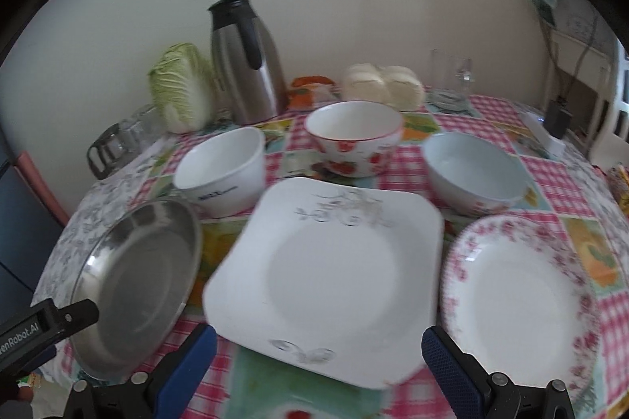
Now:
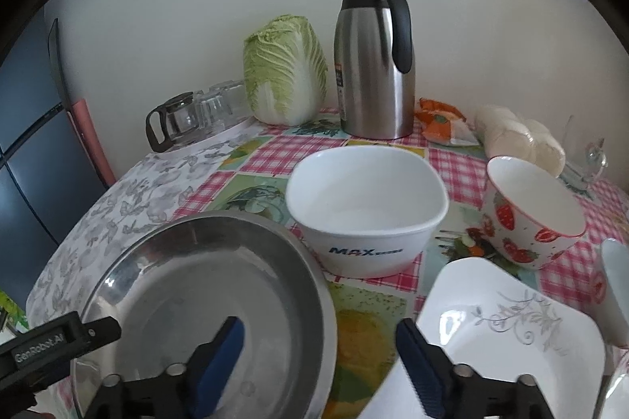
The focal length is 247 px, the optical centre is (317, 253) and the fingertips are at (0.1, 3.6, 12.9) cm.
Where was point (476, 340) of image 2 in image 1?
[301, 231]
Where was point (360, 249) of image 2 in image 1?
[211, 193]
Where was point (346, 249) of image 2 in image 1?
[204, 195]
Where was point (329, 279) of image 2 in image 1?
[212, 221]
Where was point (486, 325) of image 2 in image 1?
[311, 219]
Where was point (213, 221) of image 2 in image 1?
[143, 210]
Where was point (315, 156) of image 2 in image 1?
[197, 148]
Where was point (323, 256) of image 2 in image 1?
[205, 208]
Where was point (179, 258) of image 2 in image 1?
[128, 240]
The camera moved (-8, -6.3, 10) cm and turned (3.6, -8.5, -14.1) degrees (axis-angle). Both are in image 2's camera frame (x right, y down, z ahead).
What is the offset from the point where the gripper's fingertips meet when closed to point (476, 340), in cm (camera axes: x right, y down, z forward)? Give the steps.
Same point in image 1: (301, 231)
Lens distortion: too large to triangulate
Depth ≈ 13.2 cm
Right of the camera ≈ 10.6 cm
Down from the camera ≈ 5.8 cm
From the fingertips = (right, down, depth) - fingertips = (10.6, 5.8, 13.2) - (0.1, 3.6, 12.9) = (10.5, 2.2, 0.3) cm
Is that point where the fingertips would close? no
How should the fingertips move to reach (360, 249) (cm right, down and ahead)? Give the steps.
Same point in image 1: (211, 193)
Lens distortion: too large to triangulate
Depth ≈ 14.5 cm
Right of the camera = (x - centre x) × depth / focal length = (360 - 317) × 14.5 / 247 = 2.5 cm
Down from the camera = (y - centre y) × depth / focal length = (249 - 253) × 14.5 / 247 = -0.2 cm
From the fingertips = (right, down, depth) - fingertips = (2.5, -0.2, 14.5) - (0.1, 3.6, 12.9) = (2.4, -3.8, 1.6) cm
Is that point where the fingertips would close? no
